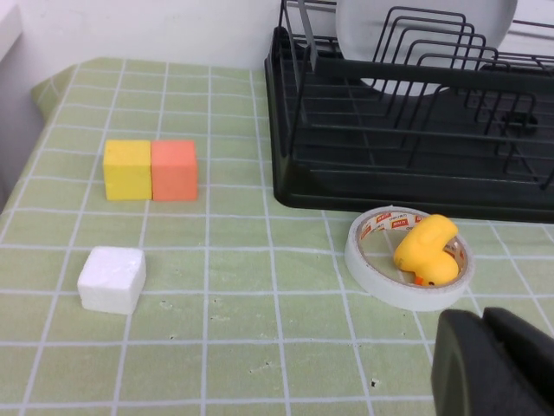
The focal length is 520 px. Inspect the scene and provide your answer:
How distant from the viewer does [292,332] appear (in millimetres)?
360

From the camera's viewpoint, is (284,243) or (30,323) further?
(284,243)

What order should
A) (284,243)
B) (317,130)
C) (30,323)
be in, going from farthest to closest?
(317,130) → (284,243) → (30,323)

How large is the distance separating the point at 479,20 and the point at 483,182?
248 mm

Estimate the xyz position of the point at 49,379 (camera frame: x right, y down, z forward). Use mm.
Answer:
(-133, 97, 313)

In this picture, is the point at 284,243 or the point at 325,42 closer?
the point at 284,243

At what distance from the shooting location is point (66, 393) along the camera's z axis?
0.307 meters

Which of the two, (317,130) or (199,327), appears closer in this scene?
(199,327)

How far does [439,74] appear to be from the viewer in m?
0.411

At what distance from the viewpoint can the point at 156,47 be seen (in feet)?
2.246

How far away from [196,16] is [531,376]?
0.654 metres

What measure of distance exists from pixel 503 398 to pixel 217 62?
26.63 inches

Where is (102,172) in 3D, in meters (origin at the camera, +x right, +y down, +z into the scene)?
(-0.157, -0.040, 0.482)

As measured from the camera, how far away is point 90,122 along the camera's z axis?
0.549 metres

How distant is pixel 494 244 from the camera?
44.0cm

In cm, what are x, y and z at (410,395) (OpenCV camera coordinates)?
(8.6, 11.3, 33.0)

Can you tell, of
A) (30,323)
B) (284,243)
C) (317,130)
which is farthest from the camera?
(317,130)

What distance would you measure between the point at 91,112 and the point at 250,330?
0.336 meters

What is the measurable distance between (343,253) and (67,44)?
18.77 inches

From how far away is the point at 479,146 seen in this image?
0.547 meters

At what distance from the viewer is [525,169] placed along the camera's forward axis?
515 mm

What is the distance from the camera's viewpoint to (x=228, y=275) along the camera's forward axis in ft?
1.300

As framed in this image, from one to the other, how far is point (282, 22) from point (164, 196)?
34.1 centimetres
